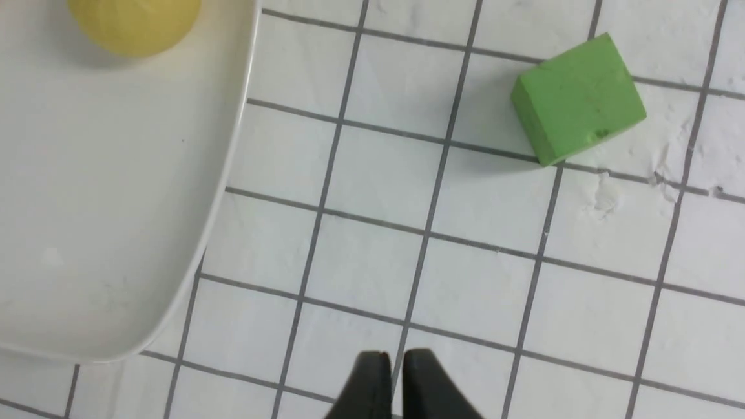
The cube at (576, 99) — how wide is it in reality (centimeters)? Just the number. -> 4.2
How far away from the viewer does the cube at (576, 99) sit (centimeters)? Just the number. -> 21.2
